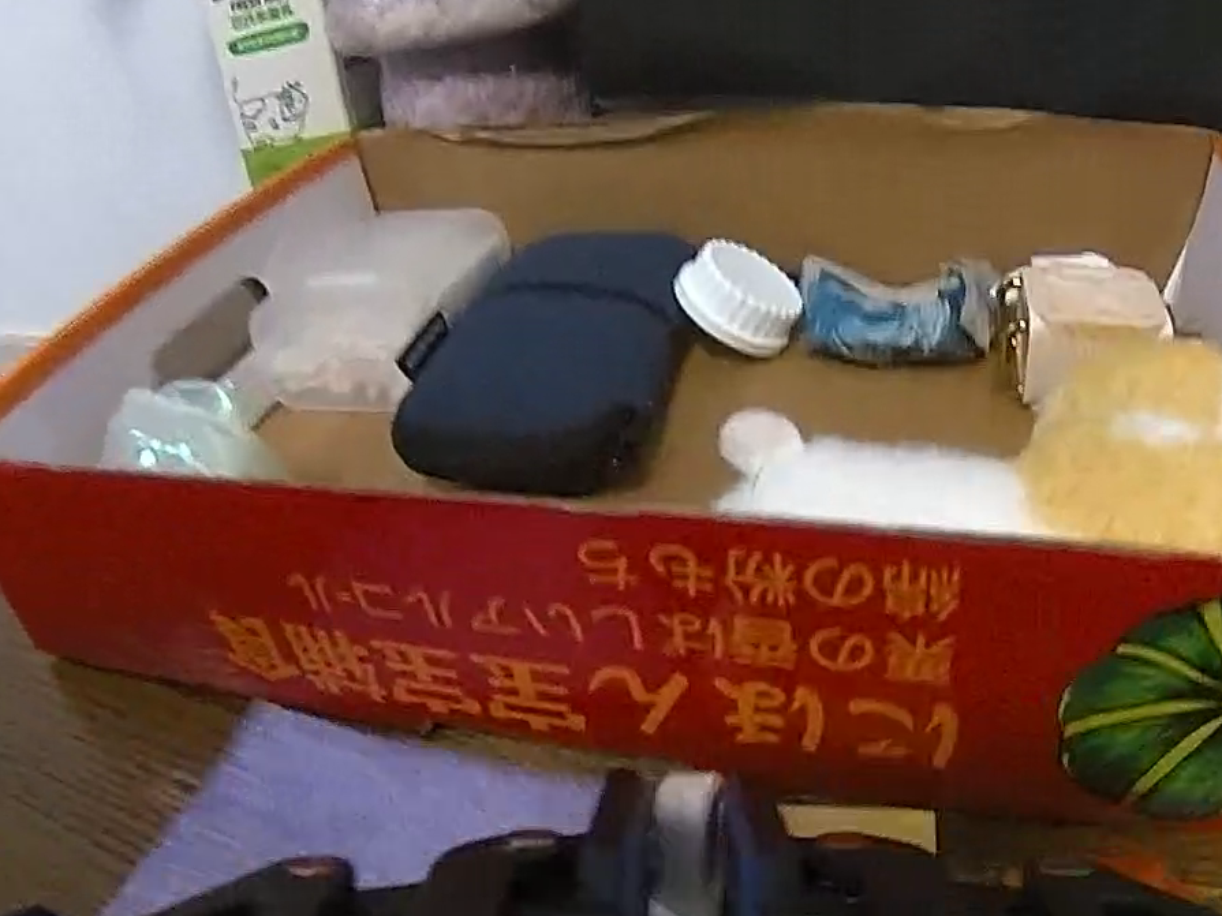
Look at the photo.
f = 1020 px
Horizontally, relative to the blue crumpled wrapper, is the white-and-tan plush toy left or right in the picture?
right
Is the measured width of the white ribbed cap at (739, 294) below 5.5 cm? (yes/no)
yes
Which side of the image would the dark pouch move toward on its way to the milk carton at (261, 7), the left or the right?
left
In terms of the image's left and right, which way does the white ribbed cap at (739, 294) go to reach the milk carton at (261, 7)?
left
